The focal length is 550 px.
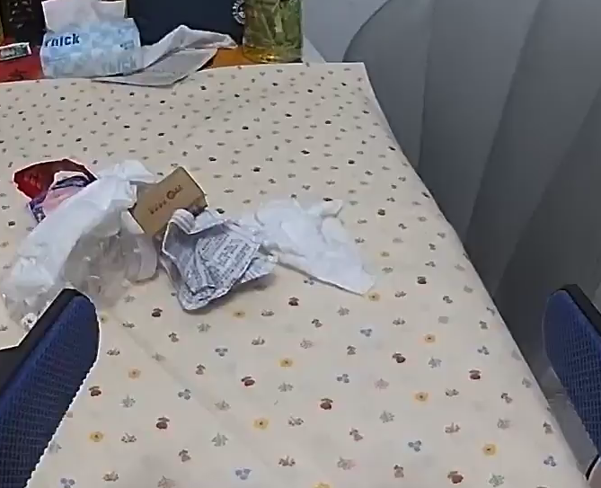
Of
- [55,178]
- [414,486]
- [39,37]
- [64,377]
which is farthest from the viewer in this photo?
[39,37]

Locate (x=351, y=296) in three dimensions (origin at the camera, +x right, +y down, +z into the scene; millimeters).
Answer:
(34, 36, 373)

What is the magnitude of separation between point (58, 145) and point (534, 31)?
2.035 ft

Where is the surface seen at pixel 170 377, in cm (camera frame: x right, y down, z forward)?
(-7.5, 7.9, 31.0)

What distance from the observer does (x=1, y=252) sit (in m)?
0.391

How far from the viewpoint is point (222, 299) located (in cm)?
36.7

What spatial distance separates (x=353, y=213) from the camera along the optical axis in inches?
17.75

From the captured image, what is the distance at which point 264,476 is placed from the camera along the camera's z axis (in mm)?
263

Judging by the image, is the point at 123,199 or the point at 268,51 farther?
the point at 268,51

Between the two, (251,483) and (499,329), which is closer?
(251,483)

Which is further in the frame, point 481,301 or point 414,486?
point 481,301

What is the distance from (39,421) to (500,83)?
2.456 ft

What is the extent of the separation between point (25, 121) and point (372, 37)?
0.503 meters

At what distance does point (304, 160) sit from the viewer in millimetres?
523

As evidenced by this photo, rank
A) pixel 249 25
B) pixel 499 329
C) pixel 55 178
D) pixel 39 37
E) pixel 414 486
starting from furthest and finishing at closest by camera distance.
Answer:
pixel 39 37
pixel 249 25
pixel 55 178
pixel 499 329
pixel 414 486

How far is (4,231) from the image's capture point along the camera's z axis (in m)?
0.410

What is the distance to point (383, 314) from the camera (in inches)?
14.12

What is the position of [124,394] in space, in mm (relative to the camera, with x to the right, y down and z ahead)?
(-100, 89, 299)

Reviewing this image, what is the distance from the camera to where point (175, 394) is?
30.1 centimetres

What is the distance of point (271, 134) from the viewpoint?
56.5 cm

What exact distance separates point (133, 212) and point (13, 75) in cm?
52.4

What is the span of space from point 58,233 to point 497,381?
27.5 cm

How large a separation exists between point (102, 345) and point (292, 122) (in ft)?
1.137
